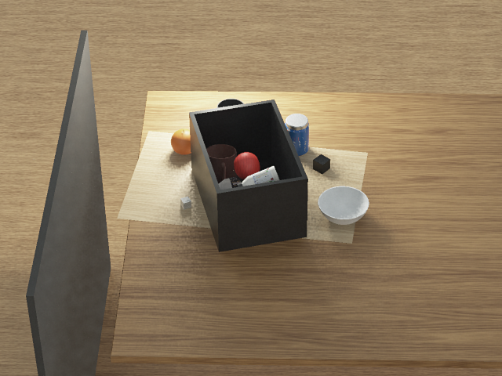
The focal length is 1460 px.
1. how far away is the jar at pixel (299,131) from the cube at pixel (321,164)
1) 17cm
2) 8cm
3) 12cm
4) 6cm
3)
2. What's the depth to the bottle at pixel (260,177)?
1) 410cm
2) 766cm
1)
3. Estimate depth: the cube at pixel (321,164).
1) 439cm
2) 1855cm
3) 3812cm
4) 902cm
1)
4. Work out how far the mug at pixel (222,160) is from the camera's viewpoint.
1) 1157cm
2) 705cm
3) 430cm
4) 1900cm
3)
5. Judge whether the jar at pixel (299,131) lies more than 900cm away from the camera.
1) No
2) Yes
1)
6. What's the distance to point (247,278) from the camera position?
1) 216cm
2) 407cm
2)
